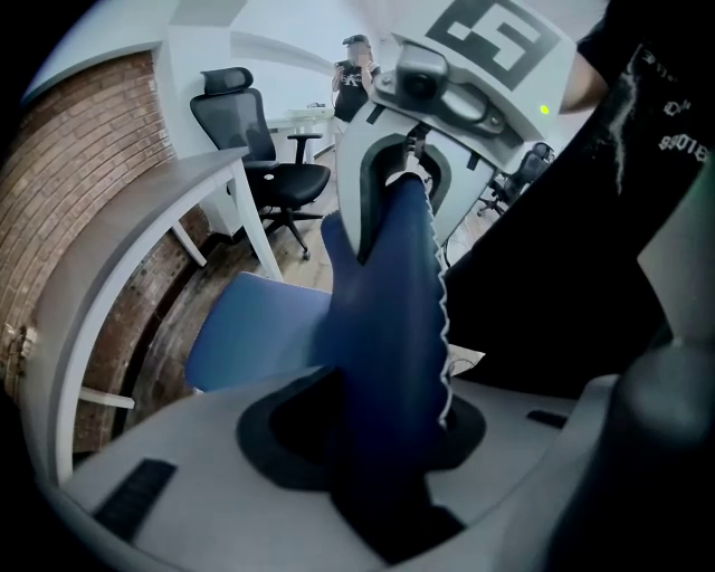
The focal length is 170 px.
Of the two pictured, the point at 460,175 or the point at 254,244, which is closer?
the point at 460,175

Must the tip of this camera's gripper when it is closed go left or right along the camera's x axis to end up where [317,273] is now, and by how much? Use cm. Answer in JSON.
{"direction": "left", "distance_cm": 26.2}

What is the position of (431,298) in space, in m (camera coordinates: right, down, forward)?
(0.036, 0.007, 0.077)

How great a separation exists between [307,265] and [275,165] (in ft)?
2.027

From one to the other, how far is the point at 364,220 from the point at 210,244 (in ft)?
4.889

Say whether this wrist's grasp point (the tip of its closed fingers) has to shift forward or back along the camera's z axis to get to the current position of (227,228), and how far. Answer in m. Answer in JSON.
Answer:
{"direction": "forward", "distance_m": 0.878}

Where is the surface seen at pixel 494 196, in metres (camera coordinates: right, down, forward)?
(1.816, -1.195, 1.717)

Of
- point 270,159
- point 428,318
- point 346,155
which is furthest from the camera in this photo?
point 270,159

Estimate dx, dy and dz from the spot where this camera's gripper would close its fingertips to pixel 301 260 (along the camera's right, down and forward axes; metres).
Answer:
(-0.387, -0.218, 0.969)

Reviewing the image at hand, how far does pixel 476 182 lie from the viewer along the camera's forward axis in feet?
0.273

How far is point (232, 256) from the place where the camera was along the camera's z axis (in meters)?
1.051

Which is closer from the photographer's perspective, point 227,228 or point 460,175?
point 460,175

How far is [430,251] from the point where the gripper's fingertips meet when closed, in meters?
0.083

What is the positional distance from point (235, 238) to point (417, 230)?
1406mm

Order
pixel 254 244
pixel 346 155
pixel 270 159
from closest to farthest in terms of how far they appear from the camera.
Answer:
pixel 346 155 < pixel 254 244 < pixel 270 159

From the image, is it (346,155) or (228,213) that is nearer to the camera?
(346,155)

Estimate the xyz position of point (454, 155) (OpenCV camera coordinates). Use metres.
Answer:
(0.059, -0.080, 0.080)

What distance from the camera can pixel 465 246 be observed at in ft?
4.479

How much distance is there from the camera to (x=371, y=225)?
116 mm

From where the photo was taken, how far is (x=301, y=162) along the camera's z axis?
1001mm

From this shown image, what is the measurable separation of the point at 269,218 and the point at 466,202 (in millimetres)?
1301

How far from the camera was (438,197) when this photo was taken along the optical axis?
9.4 cm

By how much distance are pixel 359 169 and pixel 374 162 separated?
0.042 ft

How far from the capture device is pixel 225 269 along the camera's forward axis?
3.233 feet

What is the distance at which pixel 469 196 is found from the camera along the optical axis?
0.088m

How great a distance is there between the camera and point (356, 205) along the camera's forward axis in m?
0.108

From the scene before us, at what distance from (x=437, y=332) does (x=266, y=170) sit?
2.663ft
